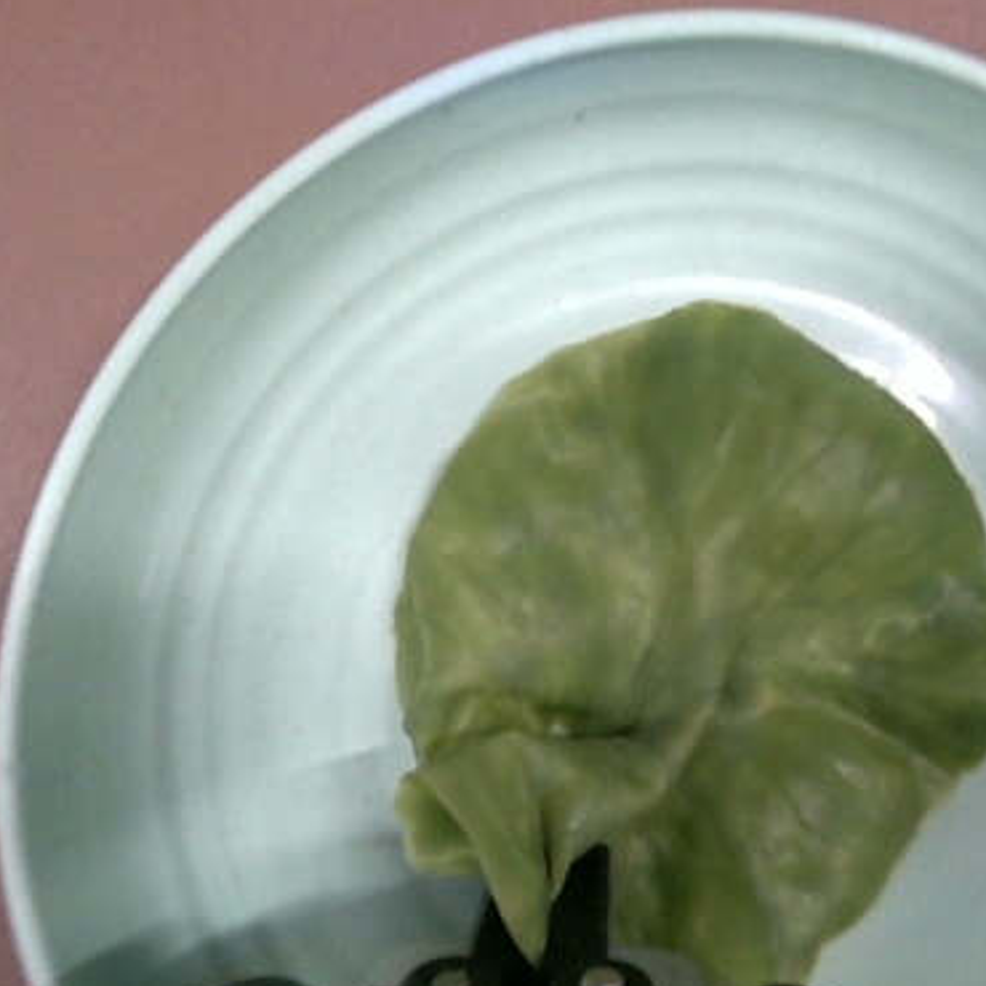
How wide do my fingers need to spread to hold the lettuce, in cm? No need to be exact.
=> 9 centimetres.
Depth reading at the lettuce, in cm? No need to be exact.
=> 15 centimetres.
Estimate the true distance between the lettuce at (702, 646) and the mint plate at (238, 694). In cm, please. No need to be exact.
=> 7 centimetres.
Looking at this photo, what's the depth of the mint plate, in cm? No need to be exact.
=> 15 centimetres.
